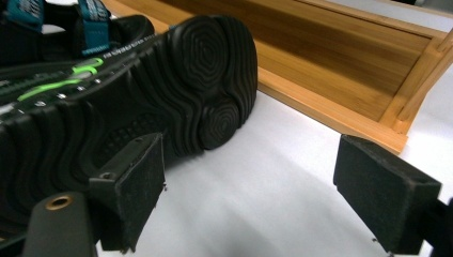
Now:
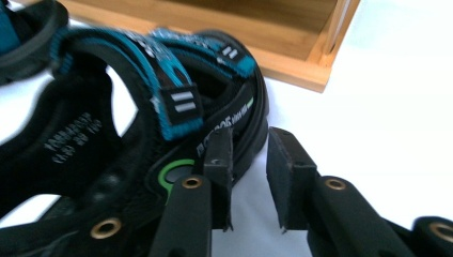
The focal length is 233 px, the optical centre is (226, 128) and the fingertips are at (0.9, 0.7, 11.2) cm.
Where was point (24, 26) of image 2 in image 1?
[117, 35]
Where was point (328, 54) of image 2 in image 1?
[404, 120]
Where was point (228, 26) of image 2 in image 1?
[297, 69]
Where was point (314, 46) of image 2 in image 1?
[388, 108]
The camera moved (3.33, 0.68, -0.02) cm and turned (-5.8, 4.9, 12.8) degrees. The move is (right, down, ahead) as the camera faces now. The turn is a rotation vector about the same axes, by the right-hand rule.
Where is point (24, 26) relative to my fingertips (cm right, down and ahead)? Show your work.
Match in image 1: (117, 35)
Lens distortion: small
Corrected for the turn = (117, 35) rotated by (5.8, -4.9, -12.8) degrees = (64, 33)
Shift in x = 64 - 24 = 40 px
Pixels from centre = 64 - 226 = -162 px
Depth = (focal length * move right - pixels from centre * move ahead) / shift = (233 * 3.33 - (-162) * (-0.02)) / 40 = (775.89 - 3.24) / 40 = 772.65 / 40 = 19.3 cm
Right of the camera ≈ -16.9 cm
Down from the camera ≈ -8.5 cm
From the fingertips = (right, down, depth) - fingertips = (-16.9, -8.5, 19.3) - (0.9, 0.7, 11.2) = (-17.8, -9.2, 8.1) cm
Between the fingers? no
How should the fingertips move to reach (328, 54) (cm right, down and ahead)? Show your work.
Match in image 1: (404, 120)
Lens distortion: small
Corrected for the turn = (404, 120) rotated by (5.8, -4.9, -12.8) degrees = (369, 62)
Shift in x = 369 - 328 = 41 px
Pixels from centre = 369 - 226 = 143 px
Depth = (focal length * move right - pixels from centre * move ahead) / shift = (233 * 3.33 - 143 * (-0.02)) / 41 = (775.89 - (-2.86)) / 41 = 778.75 / 41 = 19.0 cm
Right of the camera = (x - centre x) * depth / focal length = (328 - 226) * 19.0 / 233 = 8.3 cm
Down from the camera = (y - centre y) * depth / focal length = (54 - 128) * 19.0 / 233 = -6.0 cm
From the fingertips = (right, down, depth) - fingertips = (8.3, -6.0, 19.0) - (0.9, 0.7, 11.2) = (7.4, -6.7, 7.8) cm
Between the fingers? no
